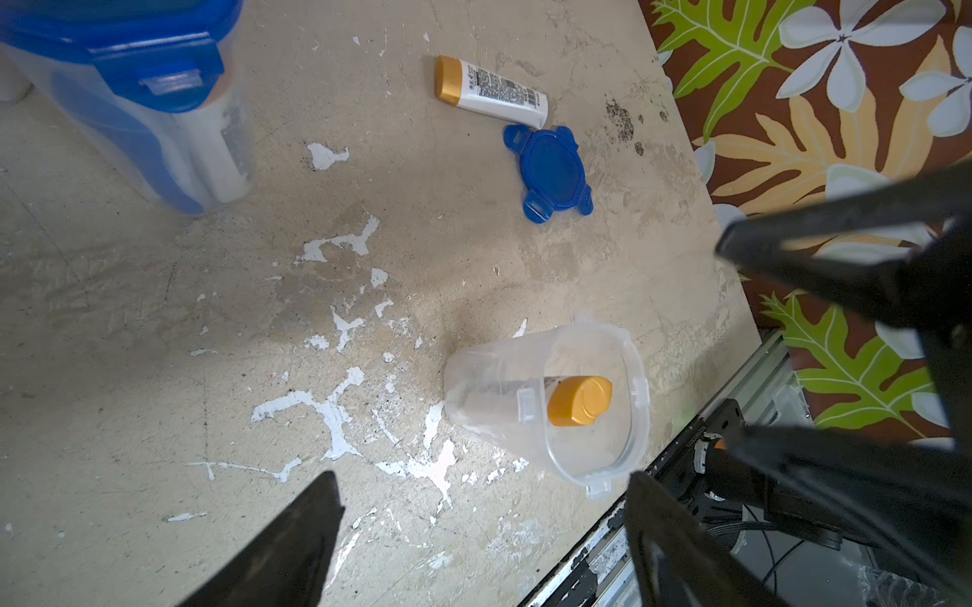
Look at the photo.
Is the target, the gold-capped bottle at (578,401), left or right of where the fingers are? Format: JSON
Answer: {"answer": "right"}
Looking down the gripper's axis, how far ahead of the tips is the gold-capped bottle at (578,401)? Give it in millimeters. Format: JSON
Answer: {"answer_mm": 86}
